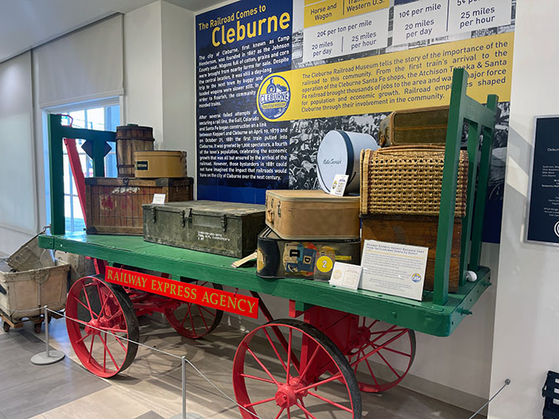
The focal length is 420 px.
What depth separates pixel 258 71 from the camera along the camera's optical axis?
12.5 ft

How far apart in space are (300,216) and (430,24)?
5.65 feet

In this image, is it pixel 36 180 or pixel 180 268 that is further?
pixel 36 180

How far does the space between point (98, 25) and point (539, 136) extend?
473 centimetres

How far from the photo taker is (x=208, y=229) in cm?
278

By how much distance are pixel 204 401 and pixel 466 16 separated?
10.2 feet

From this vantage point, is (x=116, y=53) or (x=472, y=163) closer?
(x=472, y=163)

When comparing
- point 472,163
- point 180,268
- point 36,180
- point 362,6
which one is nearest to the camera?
point 472,163

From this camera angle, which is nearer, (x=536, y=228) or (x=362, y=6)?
(x=536, y=228)

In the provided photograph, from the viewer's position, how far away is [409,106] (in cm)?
291

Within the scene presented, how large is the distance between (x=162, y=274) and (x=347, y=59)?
102 inches

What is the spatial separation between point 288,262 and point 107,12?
3856 mm

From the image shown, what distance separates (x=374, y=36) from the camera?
3.06 m

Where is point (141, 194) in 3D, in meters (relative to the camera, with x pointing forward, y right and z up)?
(3.52, -1.17, 0.13)

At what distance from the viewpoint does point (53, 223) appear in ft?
11.5

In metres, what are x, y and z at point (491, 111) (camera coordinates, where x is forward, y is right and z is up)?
(2.30, 1.17, 0.54)

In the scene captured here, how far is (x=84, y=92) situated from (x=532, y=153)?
192 inches

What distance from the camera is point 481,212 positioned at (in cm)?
239

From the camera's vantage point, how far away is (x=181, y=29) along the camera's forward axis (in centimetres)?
427

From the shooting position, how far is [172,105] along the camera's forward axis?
13.9ft

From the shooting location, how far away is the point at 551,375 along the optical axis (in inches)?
81.5

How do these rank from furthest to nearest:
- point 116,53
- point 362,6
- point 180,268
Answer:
point 116,53 > point 362,6 > point 180,268

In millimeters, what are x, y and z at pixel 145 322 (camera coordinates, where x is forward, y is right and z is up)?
(4469, -1438, -1212)
